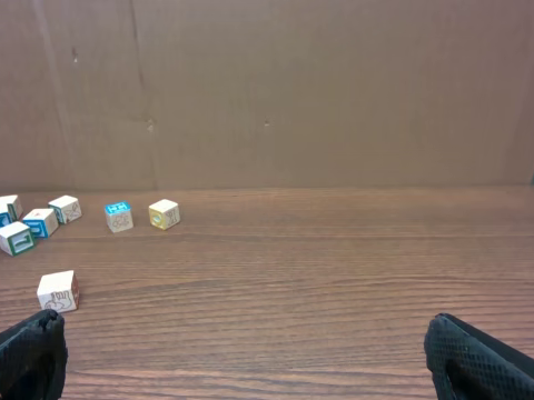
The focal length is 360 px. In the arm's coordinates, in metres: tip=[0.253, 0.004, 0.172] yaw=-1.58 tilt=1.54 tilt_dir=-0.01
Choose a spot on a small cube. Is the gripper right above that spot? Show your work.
Small cube: at (164, 212)
Spot straight below the gripper: below the image
Error right in the image ~ -0.129 m
Error up in the image ~ 0.370 m
Image right, in the arm's axes = (cos(yaw), sin(yaw)) = (cos(-1.58), sin(-1.58)) = (-0.009, -1.000)
Image up, in the arm's axes = (-sin(yaw), cos(yaw)) = (1.000, -0.009)
Move = error right * image right + error up * image up = -0.129 * (-0.009, -1.000) + 0.370 * (1.000, -0.009) = (0.371, 0.126) m
Target = tip + move = (0.253, 0.004) + (0.371, 0.126) = (0.624, 0.130) m
Distance to move = sqrt(0.371**2 + 0.126**2) = 0.392 m
Lined up (within 0.02 m)? 0.392 >= 0.02, so no
